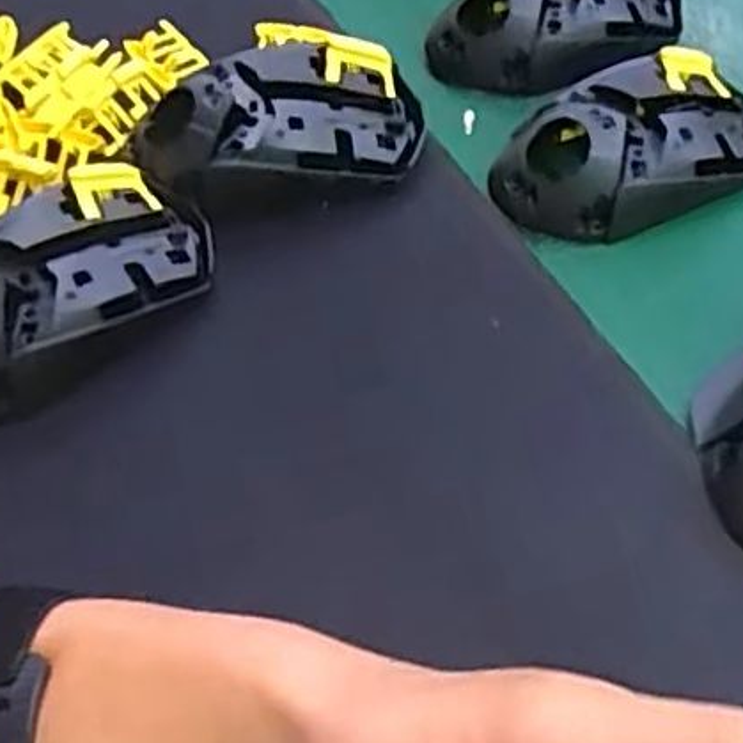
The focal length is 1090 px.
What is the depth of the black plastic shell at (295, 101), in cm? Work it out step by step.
Endpoints: (131, 139), (424, 128)
True size ≈ 11.4 cm
Apparent size = √((424 - 131)² + (139 - 128)²) = 293 px
Distance = focal length × true size / apparent size = 1090 × 11.4 / 293 = 42.4 cm
